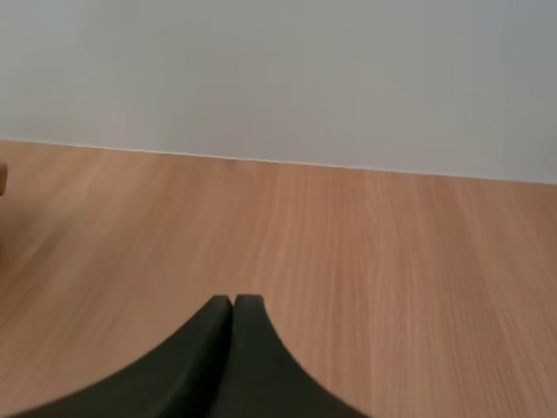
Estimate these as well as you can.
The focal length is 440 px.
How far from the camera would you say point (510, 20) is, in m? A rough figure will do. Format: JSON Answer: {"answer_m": 0.33}
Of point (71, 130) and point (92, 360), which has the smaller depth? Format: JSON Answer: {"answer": "point (92, 360)"}
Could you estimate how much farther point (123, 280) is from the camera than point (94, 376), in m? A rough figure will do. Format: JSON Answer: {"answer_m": 0.06}
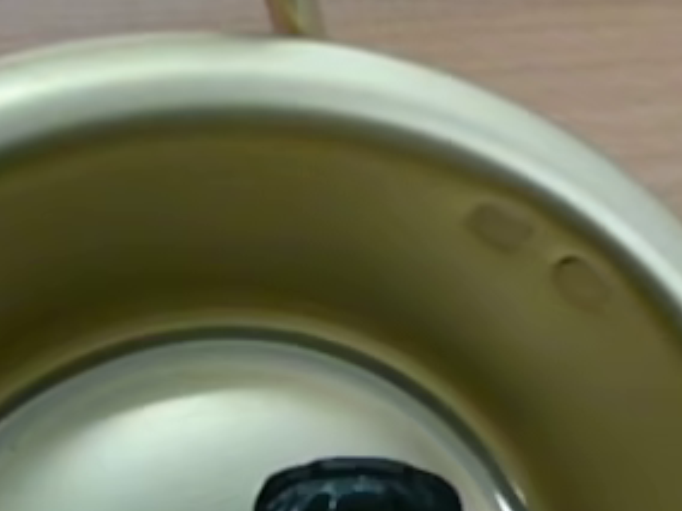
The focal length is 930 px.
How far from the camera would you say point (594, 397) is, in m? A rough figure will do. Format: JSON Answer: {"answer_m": 0.15}
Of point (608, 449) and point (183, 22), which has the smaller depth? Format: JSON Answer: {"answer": "point (608, 449)"}
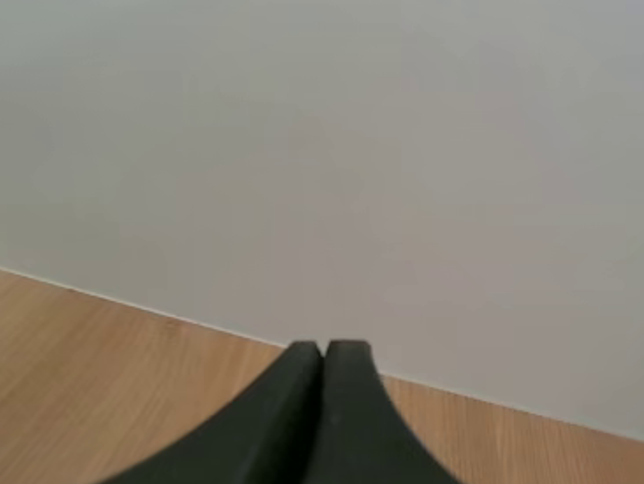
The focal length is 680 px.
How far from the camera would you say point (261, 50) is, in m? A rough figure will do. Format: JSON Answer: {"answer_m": 0.38}
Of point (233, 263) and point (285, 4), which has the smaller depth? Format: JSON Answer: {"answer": "point (285, 4)"}
